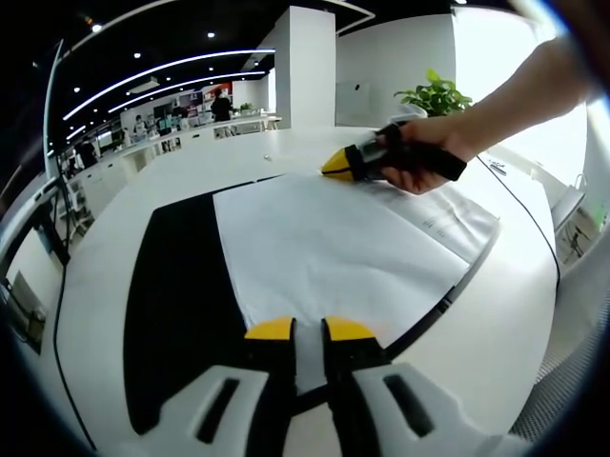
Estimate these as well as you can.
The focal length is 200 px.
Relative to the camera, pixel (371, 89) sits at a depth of 100.2 inches.
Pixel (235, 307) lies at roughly 5.2 inches from the camera.
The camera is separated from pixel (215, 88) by 184.5 inches.
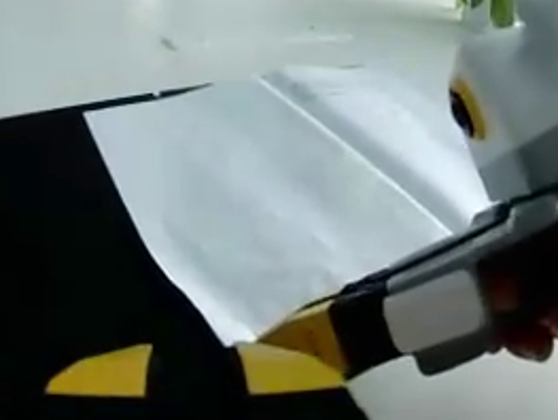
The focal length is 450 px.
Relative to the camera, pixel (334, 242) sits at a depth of 11.0 inches.
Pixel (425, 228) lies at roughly 11.7 inches from the camera.
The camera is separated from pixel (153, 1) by 27.7 inches.
